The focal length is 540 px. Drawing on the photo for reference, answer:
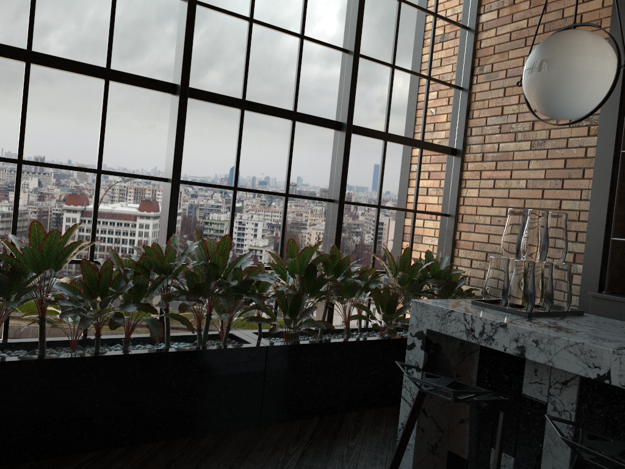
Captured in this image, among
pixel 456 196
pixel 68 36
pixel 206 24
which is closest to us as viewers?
pixel 68 36

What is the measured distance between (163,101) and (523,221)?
6.92ft

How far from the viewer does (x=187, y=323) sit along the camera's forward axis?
271 cm

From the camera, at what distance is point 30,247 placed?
2264 millimetres

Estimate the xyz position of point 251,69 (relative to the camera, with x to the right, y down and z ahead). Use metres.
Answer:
(-0.39, -1.06, 3.48)

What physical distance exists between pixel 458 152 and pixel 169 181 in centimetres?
251

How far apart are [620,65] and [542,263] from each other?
2.58 ft

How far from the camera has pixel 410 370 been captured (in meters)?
2.23

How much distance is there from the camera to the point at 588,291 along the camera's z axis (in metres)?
3.59

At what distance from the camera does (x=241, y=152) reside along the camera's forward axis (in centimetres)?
348

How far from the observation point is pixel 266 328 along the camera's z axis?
3.69m

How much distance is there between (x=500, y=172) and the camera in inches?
167

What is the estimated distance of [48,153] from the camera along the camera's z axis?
286 cm

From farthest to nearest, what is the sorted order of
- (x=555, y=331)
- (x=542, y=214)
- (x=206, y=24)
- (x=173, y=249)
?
(x=206, y=24)
(x=173, y=249)
(x=542, y=214)
(x=555, y=331)

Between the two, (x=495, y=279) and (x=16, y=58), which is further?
(x=16, y=58)

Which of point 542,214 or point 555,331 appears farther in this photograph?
point 542,214

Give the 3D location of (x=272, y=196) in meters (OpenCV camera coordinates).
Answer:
(-0.27, -0.25, 3.64)

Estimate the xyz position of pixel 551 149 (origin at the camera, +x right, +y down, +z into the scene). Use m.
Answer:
(1.71, -0.61, 3.88)

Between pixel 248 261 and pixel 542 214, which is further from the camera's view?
pixel 248 261

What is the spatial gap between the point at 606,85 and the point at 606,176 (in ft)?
5.85

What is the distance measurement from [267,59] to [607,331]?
258cm

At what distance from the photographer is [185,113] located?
3170mm

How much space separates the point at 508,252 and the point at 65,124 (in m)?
2.32
